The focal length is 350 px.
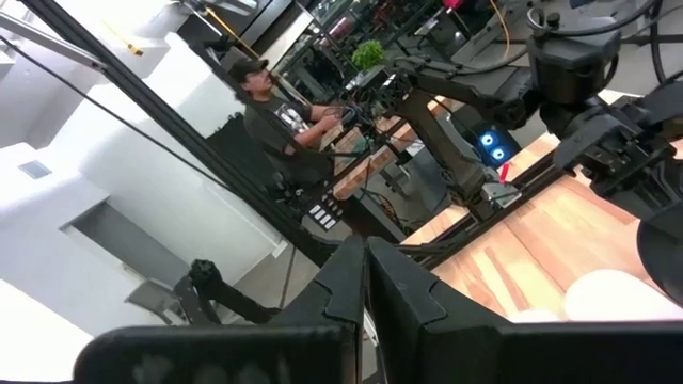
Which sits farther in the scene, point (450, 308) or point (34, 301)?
point (34, 301)

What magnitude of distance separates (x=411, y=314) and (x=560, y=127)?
0.409 meters

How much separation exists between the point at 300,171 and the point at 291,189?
12.3 centimetres

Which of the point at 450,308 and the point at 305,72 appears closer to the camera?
the point at 450,308

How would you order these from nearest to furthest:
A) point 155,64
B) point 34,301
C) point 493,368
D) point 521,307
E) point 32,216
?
point 493,368
point 521,307
point 34,301
point 32,216
point 155,64

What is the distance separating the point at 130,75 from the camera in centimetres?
69.6

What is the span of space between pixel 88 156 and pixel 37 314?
76.98 inches

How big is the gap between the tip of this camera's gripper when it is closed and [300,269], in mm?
3852

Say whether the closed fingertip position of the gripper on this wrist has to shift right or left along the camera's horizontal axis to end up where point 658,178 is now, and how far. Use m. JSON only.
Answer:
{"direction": "right", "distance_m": 0.263}

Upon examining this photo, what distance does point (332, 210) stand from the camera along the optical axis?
6.602ft

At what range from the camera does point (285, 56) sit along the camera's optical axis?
4756mm

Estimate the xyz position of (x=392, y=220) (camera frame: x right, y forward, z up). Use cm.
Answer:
(30.5, 203.6, -17.7)

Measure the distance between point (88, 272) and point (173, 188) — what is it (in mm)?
1339

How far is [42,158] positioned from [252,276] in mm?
2946

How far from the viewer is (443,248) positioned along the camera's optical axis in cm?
83.2

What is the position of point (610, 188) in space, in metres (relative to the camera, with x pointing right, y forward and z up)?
(0.247, 0.314, 0.001)

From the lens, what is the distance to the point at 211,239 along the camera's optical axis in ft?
15.682

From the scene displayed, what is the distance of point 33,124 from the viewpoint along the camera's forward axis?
12.279 ft

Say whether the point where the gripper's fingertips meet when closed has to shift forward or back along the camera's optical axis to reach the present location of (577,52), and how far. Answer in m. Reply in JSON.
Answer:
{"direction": "forward", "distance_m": 0.220}

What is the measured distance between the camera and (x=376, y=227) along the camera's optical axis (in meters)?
2.006

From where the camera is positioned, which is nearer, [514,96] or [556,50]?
[556,50]

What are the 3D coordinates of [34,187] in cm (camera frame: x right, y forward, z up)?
(-338.5, 382.0, 2.8)

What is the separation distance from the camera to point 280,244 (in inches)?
197.63

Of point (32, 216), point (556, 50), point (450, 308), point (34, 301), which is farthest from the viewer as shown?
point (32, 216)

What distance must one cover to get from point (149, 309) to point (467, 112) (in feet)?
11.509

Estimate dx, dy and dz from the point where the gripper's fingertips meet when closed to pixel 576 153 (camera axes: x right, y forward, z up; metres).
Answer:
(0.191, 0.184, 0.050)

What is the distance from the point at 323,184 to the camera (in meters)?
2.079
